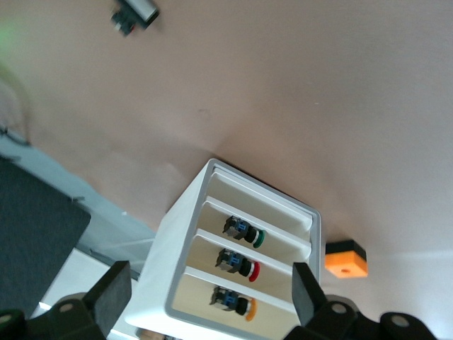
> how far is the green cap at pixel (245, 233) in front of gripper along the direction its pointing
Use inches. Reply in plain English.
Ignoring sideways offset, the green cap at pixel (245, 233) is ahead of the fingertips along the approach axis by 14.3 inches.
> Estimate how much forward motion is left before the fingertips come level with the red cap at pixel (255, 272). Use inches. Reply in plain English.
The approach-axis offset between the TCP and the red cap at pixel (255, 272) is 13.1 inches.
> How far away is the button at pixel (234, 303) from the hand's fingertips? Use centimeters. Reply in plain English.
The Euclidean distance from the gripper fingertips to the button at pixel (234, 303) is 34.2 centimeters.
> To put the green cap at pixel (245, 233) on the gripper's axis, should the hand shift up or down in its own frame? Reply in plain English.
In the end effector's frame, the vertical direction toward the green cap at pixel (245, 233) is down.
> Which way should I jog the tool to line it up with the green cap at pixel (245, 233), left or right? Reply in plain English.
Measured against the claw, the green cap at pixel (245, 233) lies right.
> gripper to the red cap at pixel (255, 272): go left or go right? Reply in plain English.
The lateral correction needed for the red cap at pixel (255, 272) is to the right.
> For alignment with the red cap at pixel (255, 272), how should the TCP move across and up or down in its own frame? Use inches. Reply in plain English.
The in-plane displacement from the gripper axis to the red cap at pixel (255, 272) amounts to 2.3 inches to the right and 6.0 inches down.
